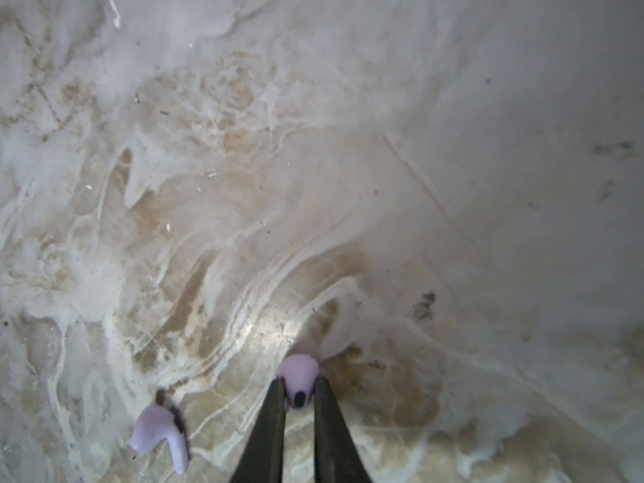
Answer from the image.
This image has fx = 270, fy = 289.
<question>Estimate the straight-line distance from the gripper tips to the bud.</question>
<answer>0.7 cm.</answer>
